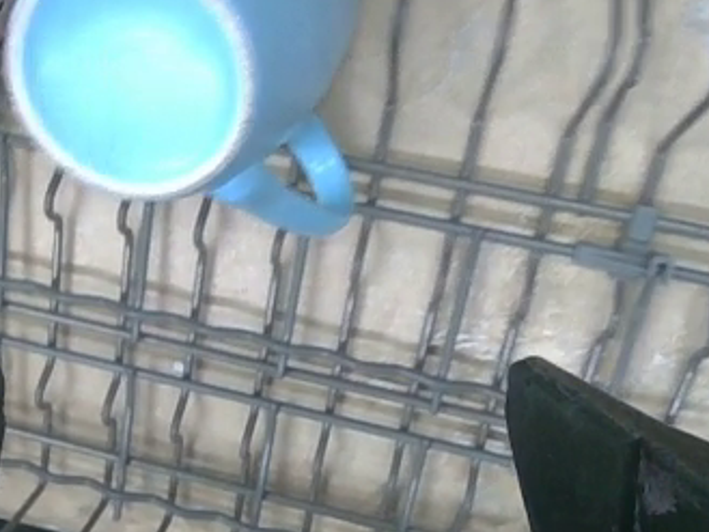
- Which half of the photo would a careless crop have to discard to lose the blue cup, left or right?
- left
- If I pad the canvas so the blue cup ends up centred, which side needs the extra padding, right or left?
- left
